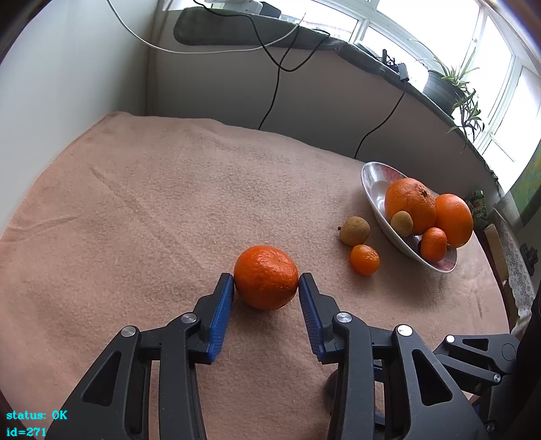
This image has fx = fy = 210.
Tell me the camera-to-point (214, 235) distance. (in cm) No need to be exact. The depth is 15 cm.
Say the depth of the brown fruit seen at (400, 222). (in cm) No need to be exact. The depth is 17 cm.
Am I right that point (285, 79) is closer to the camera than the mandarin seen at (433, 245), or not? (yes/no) no
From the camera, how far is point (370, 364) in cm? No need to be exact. 5 cm or so.
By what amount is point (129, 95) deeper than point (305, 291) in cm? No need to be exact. I'd say 17 cm.
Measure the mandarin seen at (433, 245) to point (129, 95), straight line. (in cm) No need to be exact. Around 51 cm.
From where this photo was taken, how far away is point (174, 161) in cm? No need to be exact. 19 cm or so.
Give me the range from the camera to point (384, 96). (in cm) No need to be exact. I'd say 34 cm.
